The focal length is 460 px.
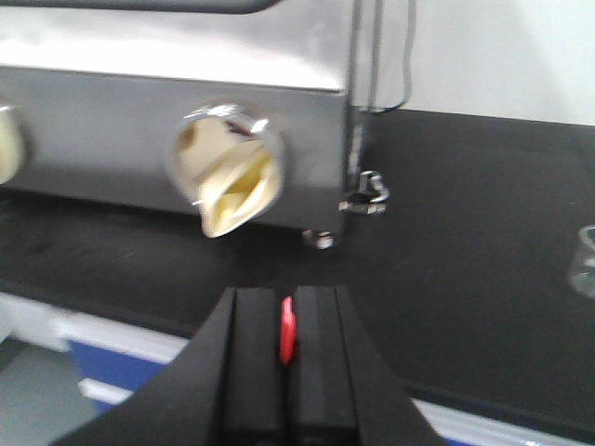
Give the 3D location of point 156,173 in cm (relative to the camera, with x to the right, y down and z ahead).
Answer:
(-16.8, -3.5, 59.0)

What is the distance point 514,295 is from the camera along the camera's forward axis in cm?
53.8

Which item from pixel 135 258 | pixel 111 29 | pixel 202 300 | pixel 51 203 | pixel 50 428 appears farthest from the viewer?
pixel 50 428

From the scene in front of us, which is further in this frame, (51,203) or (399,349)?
(51,203)

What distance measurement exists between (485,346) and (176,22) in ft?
1.518

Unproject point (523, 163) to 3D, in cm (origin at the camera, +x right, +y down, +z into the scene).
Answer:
(41.8, -6.6, 81.8)

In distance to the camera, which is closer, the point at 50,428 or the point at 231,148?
the point at 231,148

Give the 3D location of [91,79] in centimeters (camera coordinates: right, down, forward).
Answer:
(-22.4, -13.9, 52.9)

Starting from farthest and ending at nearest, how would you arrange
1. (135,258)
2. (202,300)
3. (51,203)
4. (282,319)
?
(51,203)
(135,258)
(202,300)
(282,319)

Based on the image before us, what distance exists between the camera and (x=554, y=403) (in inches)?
16.58

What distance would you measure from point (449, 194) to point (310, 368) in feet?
2.292

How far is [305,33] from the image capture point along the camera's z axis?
17.87 inches

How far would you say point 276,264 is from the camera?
59.7 cm

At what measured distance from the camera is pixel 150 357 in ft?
1.844

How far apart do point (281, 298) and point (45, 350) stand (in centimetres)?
127.4

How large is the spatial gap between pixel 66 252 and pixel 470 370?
521mm

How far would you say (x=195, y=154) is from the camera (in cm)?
55.5

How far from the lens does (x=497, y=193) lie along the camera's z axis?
0.734m

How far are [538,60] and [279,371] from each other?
1.016 meters

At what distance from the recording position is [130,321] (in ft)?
1.740

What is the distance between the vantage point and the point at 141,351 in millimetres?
561

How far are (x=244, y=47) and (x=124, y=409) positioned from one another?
439 mm

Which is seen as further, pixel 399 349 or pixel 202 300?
pixel 202 300
